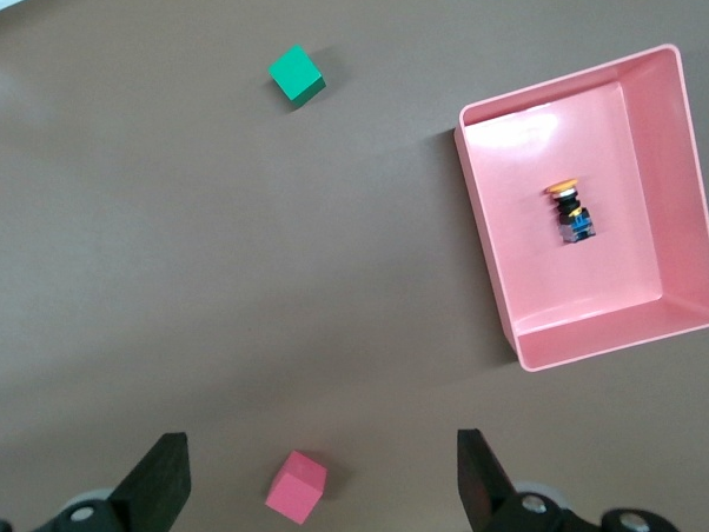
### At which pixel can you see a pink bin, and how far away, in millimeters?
489,234, 533 mm

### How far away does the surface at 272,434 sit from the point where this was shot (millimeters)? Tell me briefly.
About 683 mm.

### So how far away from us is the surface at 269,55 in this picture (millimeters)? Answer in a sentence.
That's 602 mm.

